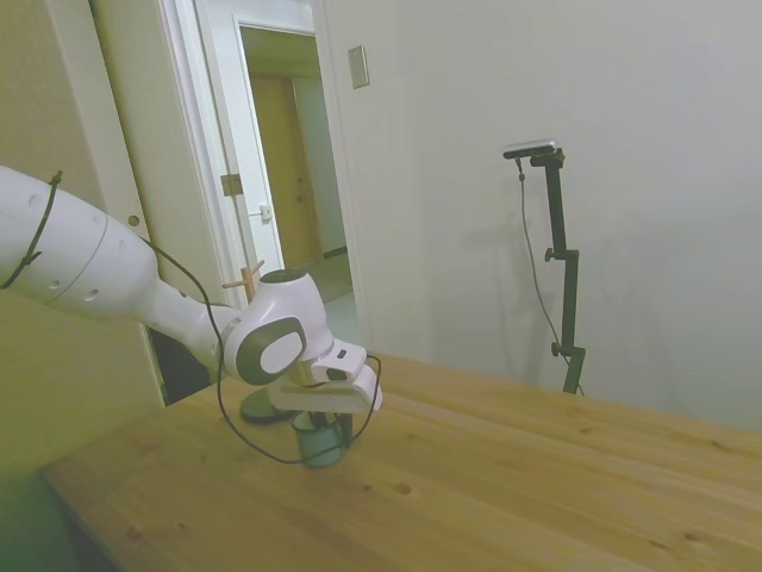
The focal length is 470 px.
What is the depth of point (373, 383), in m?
0.737
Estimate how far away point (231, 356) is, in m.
0.619
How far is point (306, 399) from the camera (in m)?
0.780
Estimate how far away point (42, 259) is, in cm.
42.0
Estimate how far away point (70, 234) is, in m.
0.432
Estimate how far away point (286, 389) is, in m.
0.787
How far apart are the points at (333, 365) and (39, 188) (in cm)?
42.8
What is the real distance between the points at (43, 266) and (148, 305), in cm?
18.6
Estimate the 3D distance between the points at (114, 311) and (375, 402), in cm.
39.9
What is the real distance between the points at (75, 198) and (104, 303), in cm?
10.6
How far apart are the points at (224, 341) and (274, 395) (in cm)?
20.2
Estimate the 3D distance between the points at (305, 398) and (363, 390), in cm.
11.9
